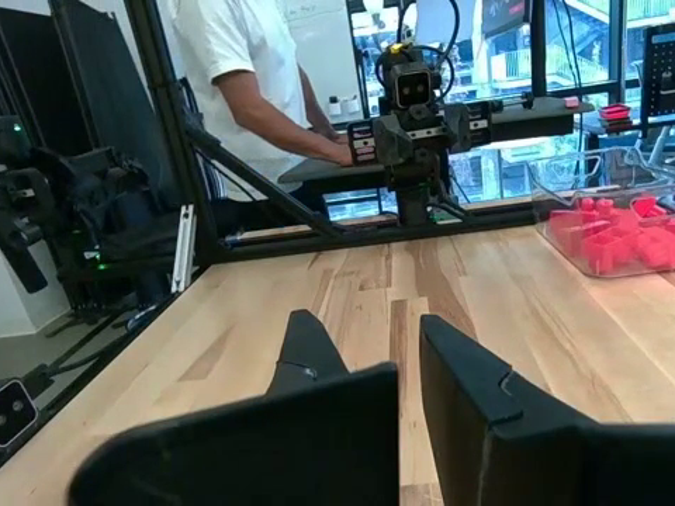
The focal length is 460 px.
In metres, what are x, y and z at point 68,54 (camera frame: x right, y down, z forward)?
(-1.357, -1.010, 2.439)

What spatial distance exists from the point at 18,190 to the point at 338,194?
728mm

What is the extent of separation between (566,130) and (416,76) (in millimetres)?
628

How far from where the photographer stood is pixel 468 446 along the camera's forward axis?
7.0cm

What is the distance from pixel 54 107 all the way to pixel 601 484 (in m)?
3.239

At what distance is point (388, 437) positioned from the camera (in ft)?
0.194

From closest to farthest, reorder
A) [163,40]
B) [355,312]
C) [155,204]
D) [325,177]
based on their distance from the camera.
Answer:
[355,312] < [163,40] < [325,177] < [155,204]

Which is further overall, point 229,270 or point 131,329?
point 229,270

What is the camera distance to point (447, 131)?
538 millimetres

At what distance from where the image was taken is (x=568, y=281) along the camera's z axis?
0.517m

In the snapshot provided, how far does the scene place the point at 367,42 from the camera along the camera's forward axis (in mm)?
3283

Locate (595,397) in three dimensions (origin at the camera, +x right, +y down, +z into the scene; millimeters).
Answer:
(199, 111, 331)

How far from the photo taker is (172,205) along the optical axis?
2.785 meters

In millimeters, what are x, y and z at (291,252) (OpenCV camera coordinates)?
(-76, -1, 802)

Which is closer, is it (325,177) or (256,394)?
(256,394)

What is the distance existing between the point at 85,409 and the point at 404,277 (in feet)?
1.263

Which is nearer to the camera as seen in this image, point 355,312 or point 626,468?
point 626,468

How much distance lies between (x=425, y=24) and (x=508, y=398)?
3453 mm

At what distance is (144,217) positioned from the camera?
2.579 meters

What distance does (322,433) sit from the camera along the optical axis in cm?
5.5

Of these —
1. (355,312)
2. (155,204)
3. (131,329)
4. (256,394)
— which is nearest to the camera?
(256,394)

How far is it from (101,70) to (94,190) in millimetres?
2287

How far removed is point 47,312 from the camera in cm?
311.6
